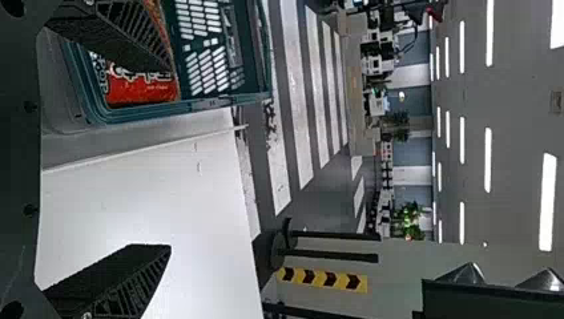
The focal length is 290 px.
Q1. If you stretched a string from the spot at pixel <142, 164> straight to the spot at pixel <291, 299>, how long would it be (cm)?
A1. 254.8 centimetres

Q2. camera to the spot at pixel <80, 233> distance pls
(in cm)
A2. 32.4 centimetres

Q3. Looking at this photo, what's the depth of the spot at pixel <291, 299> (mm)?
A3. 2596 millimetres

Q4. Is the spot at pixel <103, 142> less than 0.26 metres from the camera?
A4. nope

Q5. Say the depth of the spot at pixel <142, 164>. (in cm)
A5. 40.8 centimetres

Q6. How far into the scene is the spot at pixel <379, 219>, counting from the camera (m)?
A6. 9.363 metres

